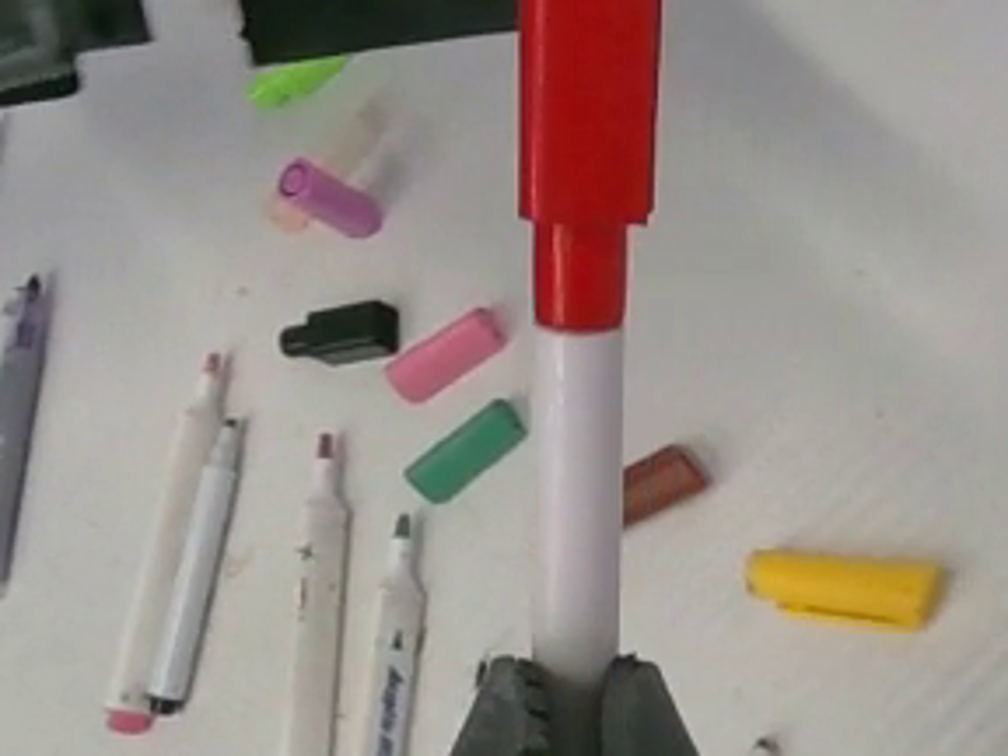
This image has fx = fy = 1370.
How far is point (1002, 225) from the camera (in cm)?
29.4
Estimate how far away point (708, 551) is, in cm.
31.5
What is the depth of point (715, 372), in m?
0.321
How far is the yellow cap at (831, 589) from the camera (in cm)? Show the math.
Actual size ≈ 4.1 cm
Edges: (749, 583), (938, 597)
Size in pixels = √((938 - 749)² + (597 - 583)²) = 190 px
Depth = focal length · actual size / size in pixels = 1370 · 4.1 / 190 = 29.6 cm
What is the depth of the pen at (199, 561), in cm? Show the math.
Actual size ≈ 8.3 cm
Edges: (164, 710), (234, 421)
Size in pixels = √((234 - 164)² + (710 - 421)²) = 297 px
Depth = focal length · actual size / size in pixels = 1370 · 8.3 / 297 = 38.3 cm
